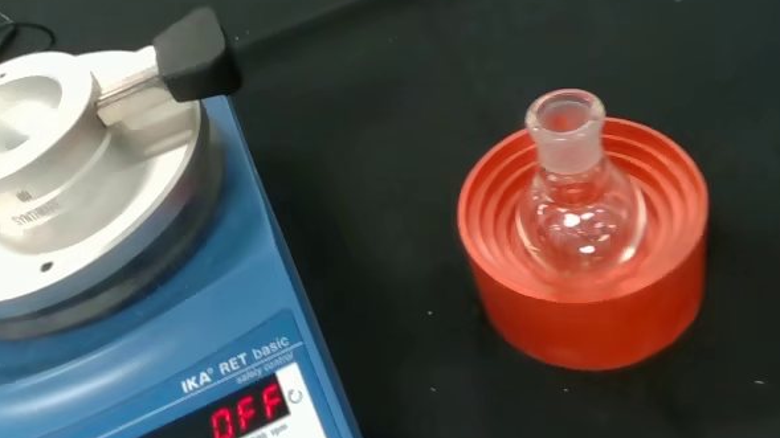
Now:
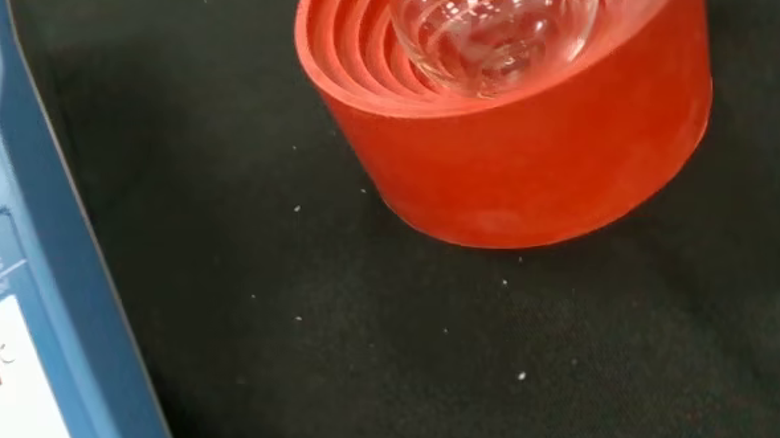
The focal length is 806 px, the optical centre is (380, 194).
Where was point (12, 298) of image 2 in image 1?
[295, 364]
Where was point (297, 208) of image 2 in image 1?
[430, 312]
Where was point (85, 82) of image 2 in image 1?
[271, 185]
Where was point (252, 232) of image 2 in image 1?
[400, 325]
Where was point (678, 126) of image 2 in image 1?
[681, 315]
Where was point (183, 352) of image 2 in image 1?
[357, 399]
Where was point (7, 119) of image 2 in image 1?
[278, 245]
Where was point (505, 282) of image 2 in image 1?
[566, 390]
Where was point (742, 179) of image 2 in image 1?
[713, 350]
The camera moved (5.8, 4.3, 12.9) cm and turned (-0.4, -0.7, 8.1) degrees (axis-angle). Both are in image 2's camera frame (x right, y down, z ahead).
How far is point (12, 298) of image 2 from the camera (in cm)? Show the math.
Same point in image 1: (295, 364)
Lens distortion: small
Without the rotation = (295, 364) rotated by (0.4, 0.7, -8.1) degrees = (329, 368)
Parallax in x = 329 - 12 = 317 px
Pixels from centre = 329 - 380 = -51 px
Depth = (focal length * move right - pixels from centre * move ahead) / parallax = (806 * 5.8 - (-51) * 12.9) / 317 = (4674.8 - (-657.9)) / 317 = 5332.7 / 317 = 16.8 cm
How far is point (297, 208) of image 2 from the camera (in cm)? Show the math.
Same point in image 1: (430, 312)
Lens distortion: small
Without the rotation = (430, 312) rotated by (0.4, 0.7, -8.1) degrees = (456, 297)
Parallax in x = 456 - 297 = 159 px
Pixels from centre = 456 - 380 = 76 px
Depth = (focal length * move right - pixels from centre * move ahead) / parallax = (806 * 5.8 - 76 * 12.9) / 159 = (4674.8 - 980.4) / 159 = 3694.4 / 159 = 23.2 cm
